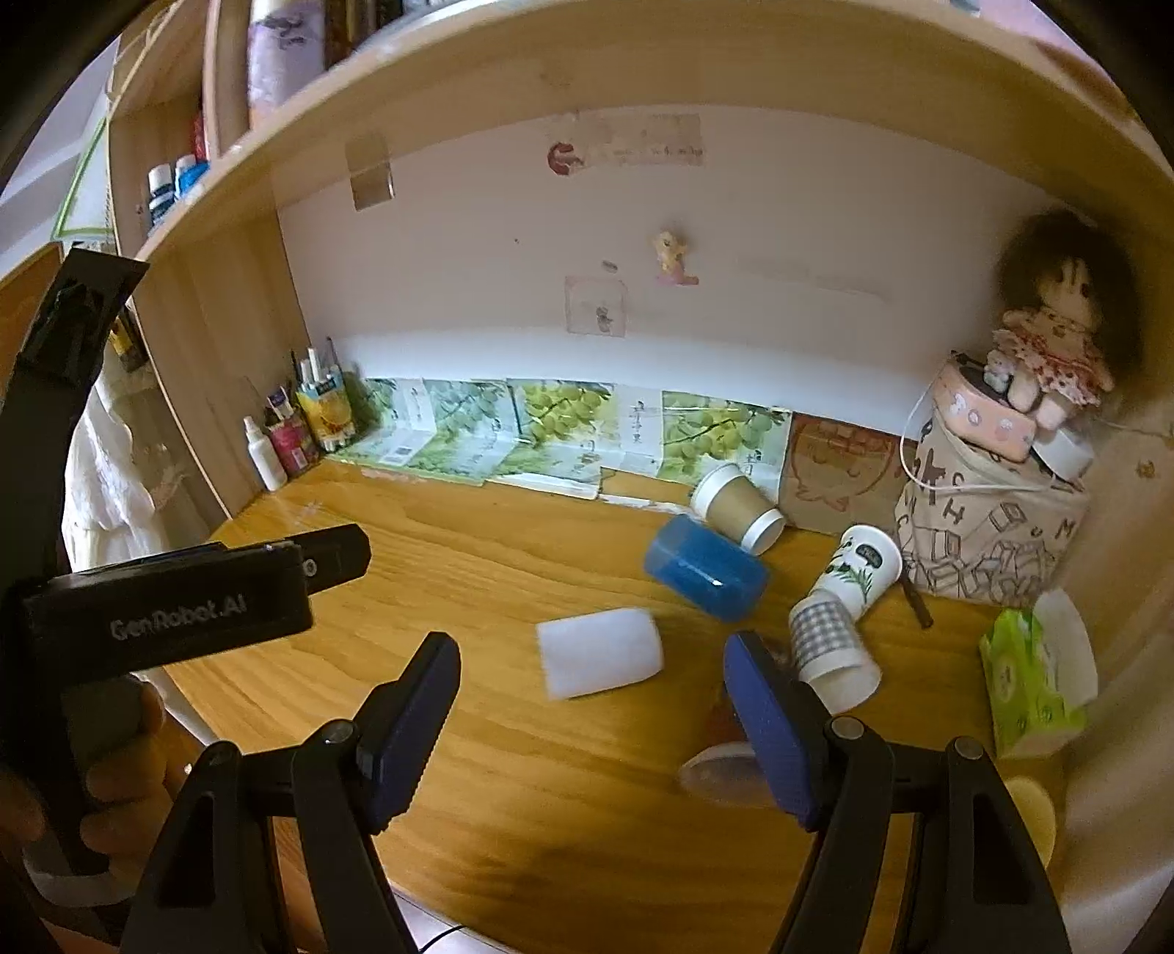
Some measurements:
The camera is staying still. Which way should the white cup at (x=866, y=561) move so it's centred from side to side in the photo?
Answer: Left.
Is the 10 cm finger gap wide enough to fit the blue cup at (x=695, y=561)? Yes or no?
Answer: Yes.
